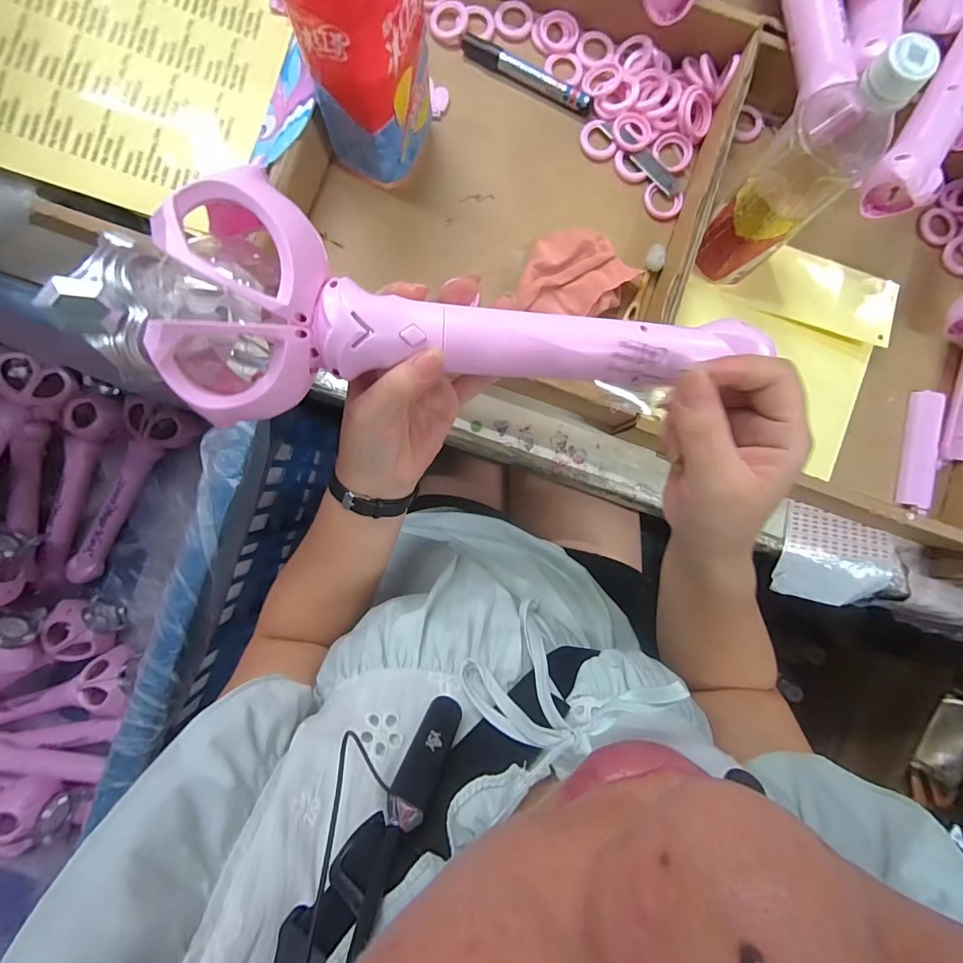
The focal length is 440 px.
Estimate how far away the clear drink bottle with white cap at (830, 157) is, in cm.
33.0
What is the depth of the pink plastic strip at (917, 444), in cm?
42.5
